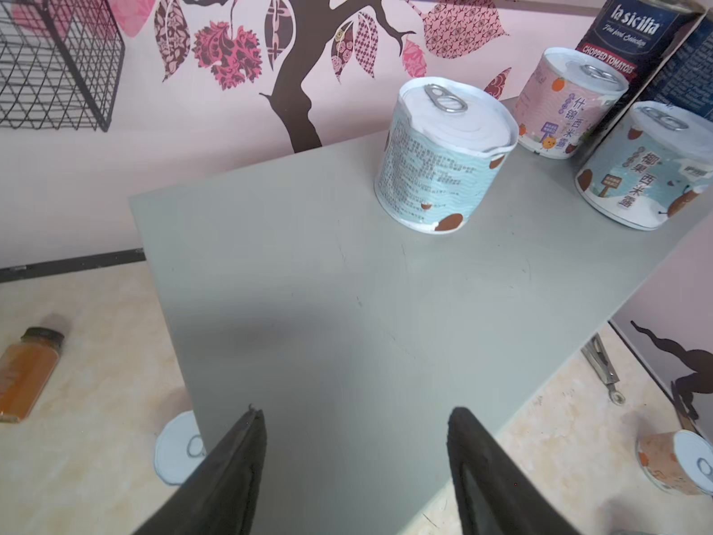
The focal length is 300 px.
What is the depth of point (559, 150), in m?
0.284
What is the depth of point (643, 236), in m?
0.244
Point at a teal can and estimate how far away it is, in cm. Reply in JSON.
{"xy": [452, 135], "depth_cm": 16.5}
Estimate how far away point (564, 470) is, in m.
0.463
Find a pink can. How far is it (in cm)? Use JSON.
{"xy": [574, 86], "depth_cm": 24.7}
